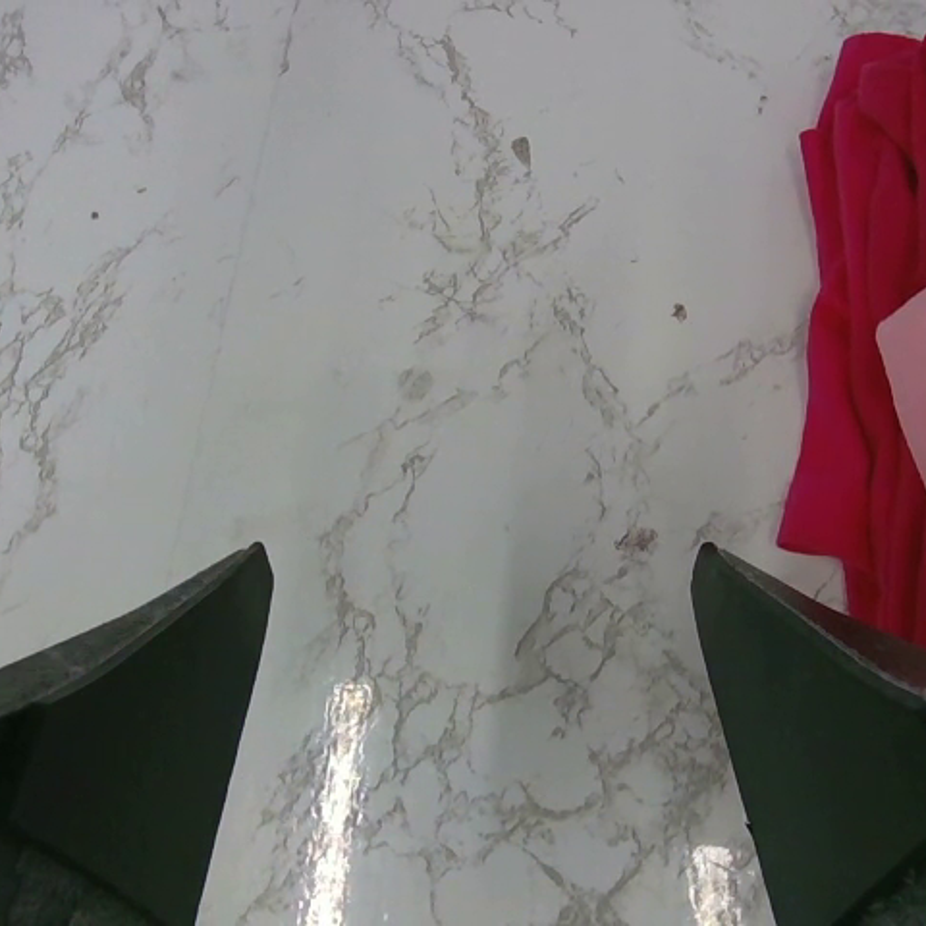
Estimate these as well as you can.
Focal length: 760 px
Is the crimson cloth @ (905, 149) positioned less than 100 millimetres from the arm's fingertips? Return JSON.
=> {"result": false}
